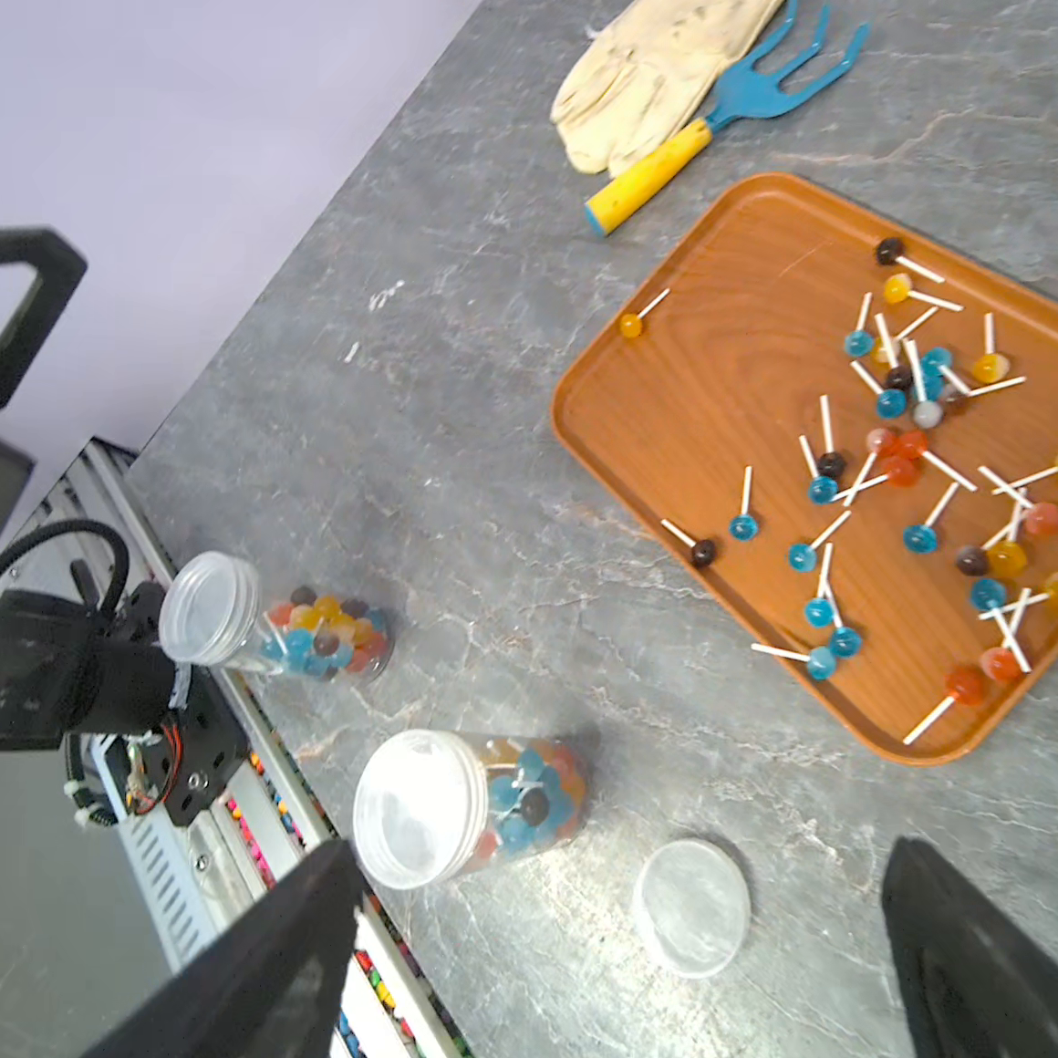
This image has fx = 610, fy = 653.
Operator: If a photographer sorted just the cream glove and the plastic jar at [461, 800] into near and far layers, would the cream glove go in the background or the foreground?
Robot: The background
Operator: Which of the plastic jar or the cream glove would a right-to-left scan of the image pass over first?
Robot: The cream glove
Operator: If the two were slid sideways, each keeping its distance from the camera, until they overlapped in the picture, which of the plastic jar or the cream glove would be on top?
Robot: The plastic jar
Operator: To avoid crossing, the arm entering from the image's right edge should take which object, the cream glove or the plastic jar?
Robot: The cream glove
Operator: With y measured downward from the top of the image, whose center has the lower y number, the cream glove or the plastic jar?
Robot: The cream glove
